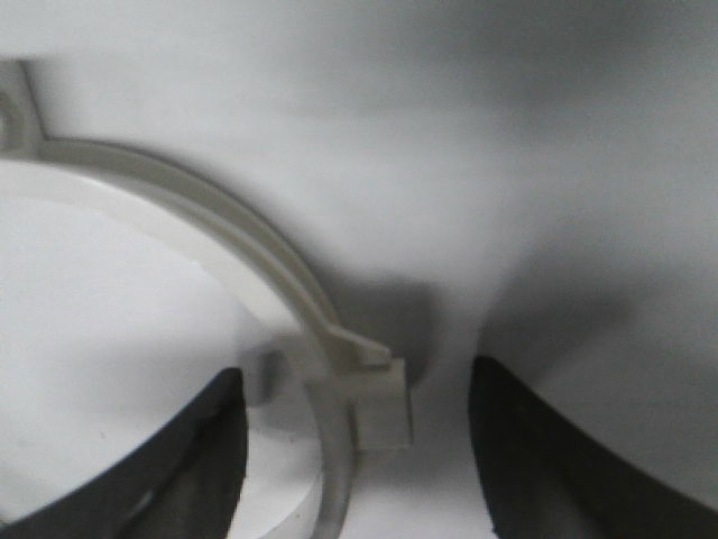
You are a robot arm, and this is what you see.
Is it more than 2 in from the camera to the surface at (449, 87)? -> yep
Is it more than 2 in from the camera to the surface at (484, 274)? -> yep
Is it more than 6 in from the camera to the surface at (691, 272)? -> nope
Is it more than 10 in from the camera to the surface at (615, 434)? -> nope
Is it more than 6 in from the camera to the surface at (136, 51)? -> nope
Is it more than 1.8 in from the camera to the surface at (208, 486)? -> yep
